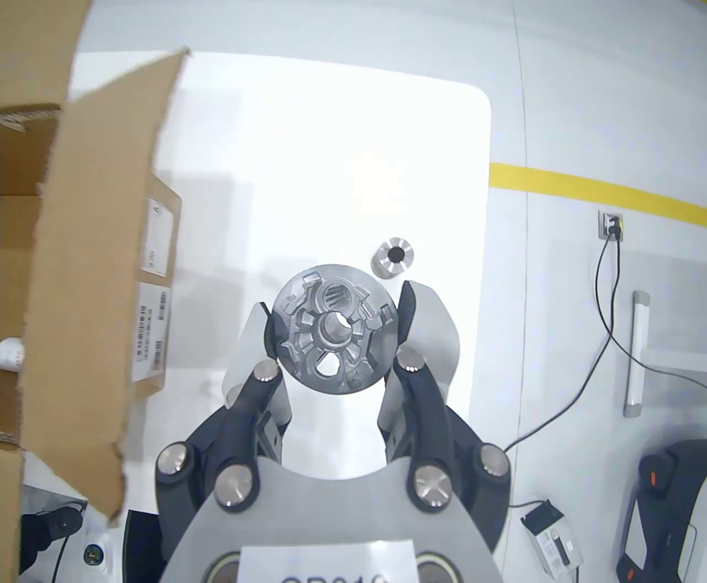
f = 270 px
The depth of the worktop @ (308,164) is 13in.
The distance between the lens and the box @ (83,249) is 6in.
Looking at the small metal sleeve @ (392,258) and point (230,186), the camera sits closer to the small metal sleeve @ (392,258).
Of point (202,89) and point (334,22), the camera is farther from point (334,22).
From where the picture was taken, point (599,439) is about 34in away.
The vector from the box @ (83,249) to the worktop @ (308,164) has a length of 10in.
In this image, the depth of point (354,25) is roughly 40in.
Going straight from the small metal sleeve @ (392,258) to point (86,175) covers 10in.
